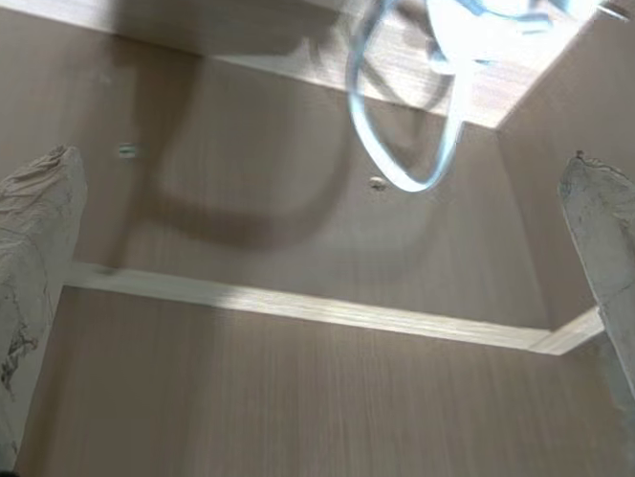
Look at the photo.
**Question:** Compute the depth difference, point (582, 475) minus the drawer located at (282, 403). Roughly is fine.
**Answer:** 34 millimeters

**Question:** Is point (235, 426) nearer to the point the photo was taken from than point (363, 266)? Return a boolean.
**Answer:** true

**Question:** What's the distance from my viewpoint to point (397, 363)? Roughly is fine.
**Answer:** 251 millimeters

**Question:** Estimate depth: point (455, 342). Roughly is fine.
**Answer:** 268 millimeters

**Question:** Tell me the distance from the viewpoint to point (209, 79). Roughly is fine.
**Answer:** 271 millimeters

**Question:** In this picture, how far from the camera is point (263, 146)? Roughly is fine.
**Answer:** 265 millimeters

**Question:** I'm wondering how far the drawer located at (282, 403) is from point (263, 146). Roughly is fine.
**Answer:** 108 millimeters

